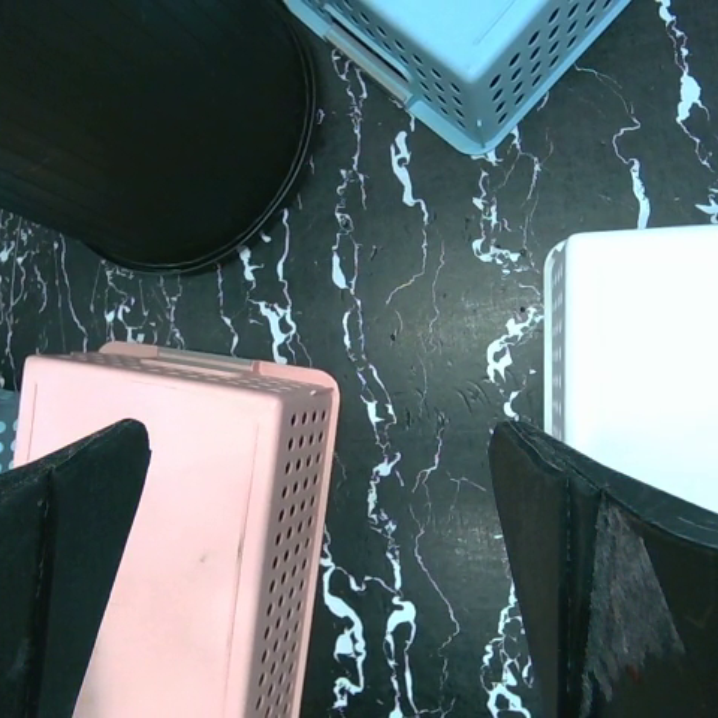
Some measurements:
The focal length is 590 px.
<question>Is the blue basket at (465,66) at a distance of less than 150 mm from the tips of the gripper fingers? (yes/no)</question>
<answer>No</answer>
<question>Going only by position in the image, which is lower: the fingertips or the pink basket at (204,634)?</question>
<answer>In the image, the pink basket at (204,634) appears lower than the fingertips.</answer>
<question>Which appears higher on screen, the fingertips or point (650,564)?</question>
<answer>The fingertips are higher in the picture.</answer>
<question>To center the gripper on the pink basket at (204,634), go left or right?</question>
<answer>Horizontally, the pink basket at (204,634) is offset from the gripper to the left.</answer>
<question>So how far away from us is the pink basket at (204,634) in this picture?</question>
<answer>In camera coordinates, the pink basket at (204,634) has a depth of 347 mm.</answer>
